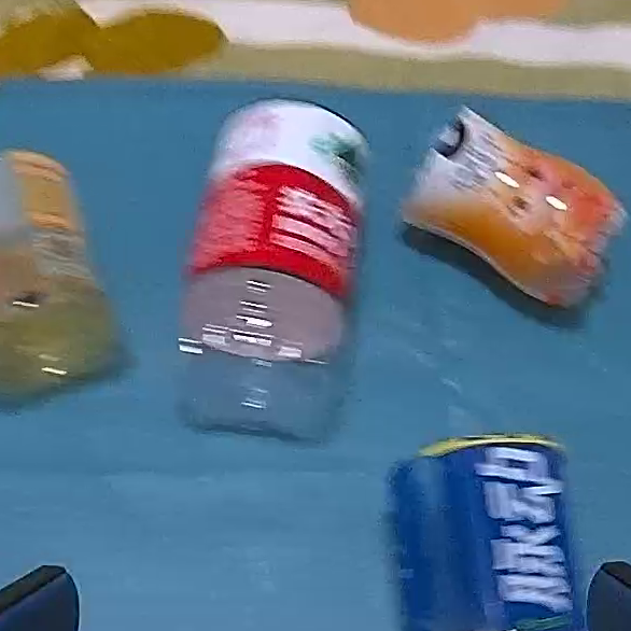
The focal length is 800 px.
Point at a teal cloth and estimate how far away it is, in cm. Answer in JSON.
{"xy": [188, 537], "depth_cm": 28.9}
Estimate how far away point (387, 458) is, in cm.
31.2
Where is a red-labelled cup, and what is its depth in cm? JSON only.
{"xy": [272, 268], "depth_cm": 27.3}
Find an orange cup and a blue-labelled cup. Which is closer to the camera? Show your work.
Orange cup: at (512, 205), depth ≈ 31.1 cm
Blue-labelled cup: at (488, 580), depth ≈ 22.9 cm
Compare the depths: 22.9 < 31.1
Answer: blue-labelled cup
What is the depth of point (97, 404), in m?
0.31
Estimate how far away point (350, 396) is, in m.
0.32
